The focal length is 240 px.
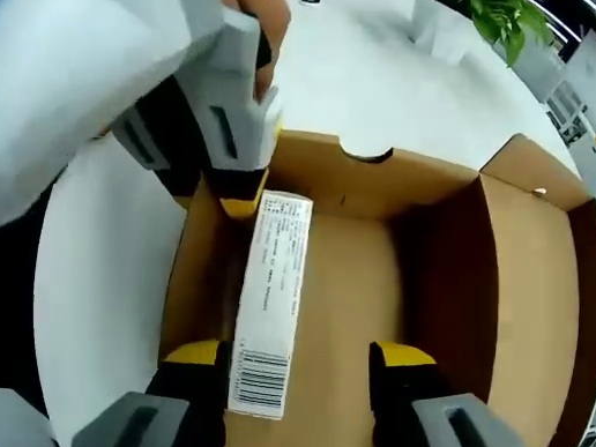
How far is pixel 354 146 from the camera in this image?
0.234m

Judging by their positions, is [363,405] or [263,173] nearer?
[263,173]

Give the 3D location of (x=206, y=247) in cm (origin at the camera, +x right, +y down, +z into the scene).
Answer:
(-4.9, 1.3, 12.4)

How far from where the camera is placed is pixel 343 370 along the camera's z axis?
0.516 feet

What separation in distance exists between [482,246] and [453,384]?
0.091 meters

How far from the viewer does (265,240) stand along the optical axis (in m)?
0.126

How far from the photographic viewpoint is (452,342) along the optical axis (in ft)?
0.406

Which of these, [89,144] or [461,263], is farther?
[89,144]

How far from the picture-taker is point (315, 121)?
0.243m

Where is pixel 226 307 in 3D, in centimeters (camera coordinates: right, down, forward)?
(-5.2, 6.2, 16.6)

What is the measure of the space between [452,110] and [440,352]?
0.332 m

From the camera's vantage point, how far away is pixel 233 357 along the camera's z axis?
101 mm

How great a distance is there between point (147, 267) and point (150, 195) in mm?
69

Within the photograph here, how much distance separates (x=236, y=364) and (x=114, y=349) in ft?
0.464

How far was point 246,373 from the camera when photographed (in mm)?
99

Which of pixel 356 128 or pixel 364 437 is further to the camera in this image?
pixel 356 128

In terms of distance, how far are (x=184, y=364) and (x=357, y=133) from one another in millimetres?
249

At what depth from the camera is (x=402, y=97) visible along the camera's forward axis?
27.8 centimetres

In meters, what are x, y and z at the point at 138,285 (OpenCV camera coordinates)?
(-0.134, 0.051, 0.168)

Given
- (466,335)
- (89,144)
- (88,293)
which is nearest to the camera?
(466,335)

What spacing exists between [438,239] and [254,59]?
168 mm

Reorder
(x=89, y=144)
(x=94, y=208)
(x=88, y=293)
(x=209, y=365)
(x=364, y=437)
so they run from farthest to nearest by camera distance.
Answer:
(x=89, y=144)
(x=94, y=208)
(x=88, y=293)
(x=364, y=437)
(x=209, y=365)

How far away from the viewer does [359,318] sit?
0.173m
